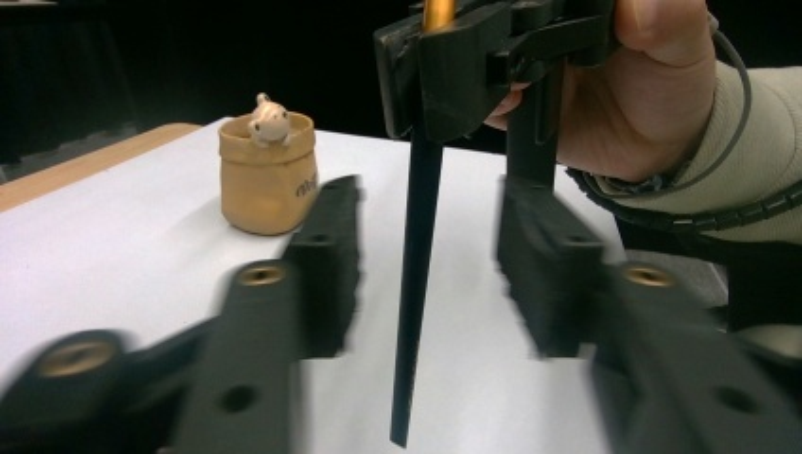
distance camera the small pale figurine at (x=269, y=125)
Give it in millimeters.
The small pale figurine at (x=269, y=125) sits about 280mm away.
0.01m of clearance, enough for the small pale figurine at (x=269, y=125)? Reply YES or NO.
NO.
